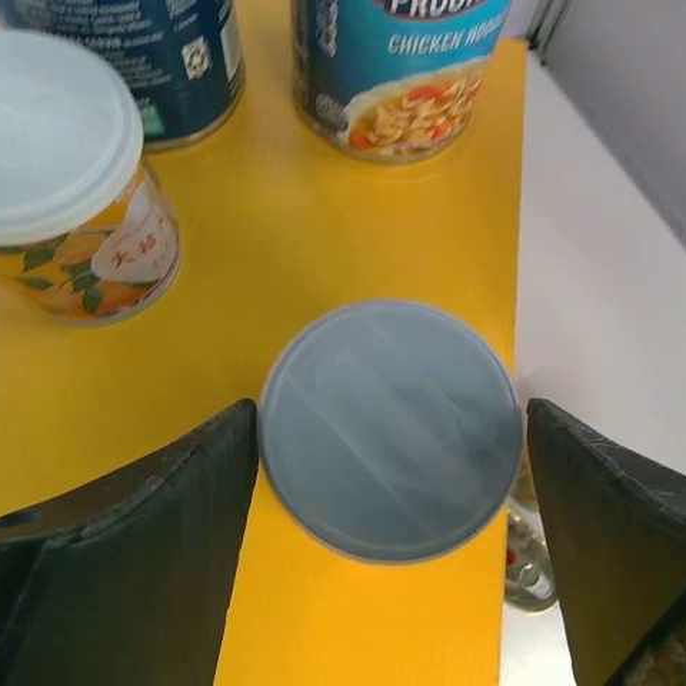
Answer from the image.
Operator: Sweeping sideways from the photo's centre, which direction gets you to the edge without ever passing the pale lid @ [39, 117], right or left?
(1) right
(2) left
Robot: 1
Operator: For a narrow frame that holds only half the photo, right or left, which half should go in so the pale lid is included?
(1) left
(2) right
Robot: 1
